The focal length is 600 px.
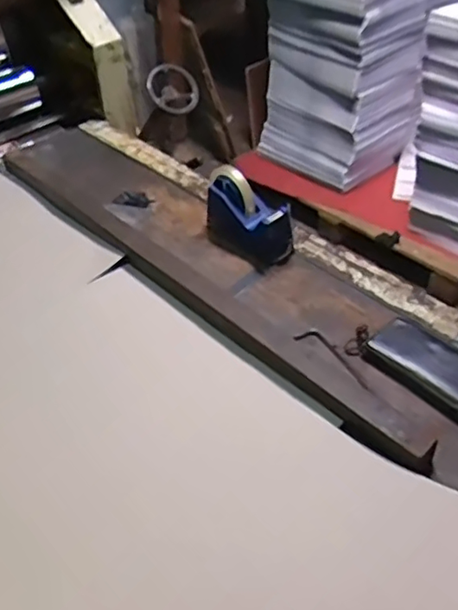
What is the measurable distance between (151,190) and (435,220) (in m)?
1.348

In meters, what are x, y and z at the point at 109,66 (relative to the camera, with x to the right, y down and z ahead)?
(-0.274, -0.547, 1.358)

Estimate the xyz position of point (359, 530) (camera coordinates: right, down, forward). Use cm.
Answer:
(13.9, 24.2, 66.2)

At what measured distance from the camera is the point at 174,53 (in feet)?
8.782

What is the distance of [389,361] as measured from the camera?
31.33 inches

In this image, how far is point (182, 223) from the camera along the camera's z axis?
1.083m

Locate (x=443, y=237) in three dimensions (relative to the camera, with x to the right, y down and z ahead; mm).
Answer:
(757, -240, 2146)

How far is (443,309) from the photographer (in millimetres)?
877

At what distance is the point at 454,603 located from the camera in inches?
24.36

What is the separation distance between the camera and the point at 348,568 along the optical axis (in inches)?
26.25

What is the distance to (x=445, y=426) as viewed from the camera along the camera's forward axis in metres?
0.731

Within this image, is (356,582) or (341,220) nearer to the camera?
(356,582)

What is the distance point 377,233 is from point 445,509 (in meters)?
1.771

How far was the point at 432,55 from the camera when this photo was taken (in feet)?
6.361

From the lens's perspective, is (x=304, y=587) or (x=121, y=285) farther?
(x=121, y=285)

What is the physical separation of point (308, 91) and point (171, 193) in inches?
59.75

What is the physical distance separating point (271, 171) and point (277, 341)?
2.121m

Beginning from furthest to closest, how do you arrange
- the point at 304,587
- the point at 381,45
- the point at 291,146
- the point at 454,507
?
1. the point at 291,146
2. the point at 381,45
3. the point at 304,587
4. the point at 454,507

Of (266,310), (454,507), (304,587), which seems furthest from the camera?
(266,310)

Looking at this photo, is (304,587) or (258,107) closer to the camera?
(304,587)

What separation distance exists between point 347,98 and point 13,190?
5.253 feet

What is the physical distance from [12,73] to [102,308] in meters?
0.821

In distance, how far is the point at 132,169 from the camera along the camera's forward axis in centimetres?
124.8
